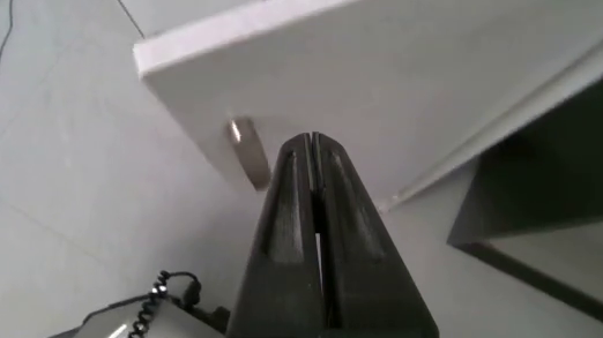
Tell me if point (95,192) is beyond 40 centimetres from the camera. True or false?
True.
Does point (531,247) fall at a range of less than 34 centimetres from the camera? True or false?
False.
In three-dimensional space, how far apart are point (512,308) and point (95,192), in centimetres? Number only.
111.0
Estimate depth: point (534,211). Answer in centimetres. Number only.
59.4
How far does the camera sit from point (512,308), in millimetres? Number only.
926
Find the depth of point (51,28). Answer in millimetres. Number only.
1106
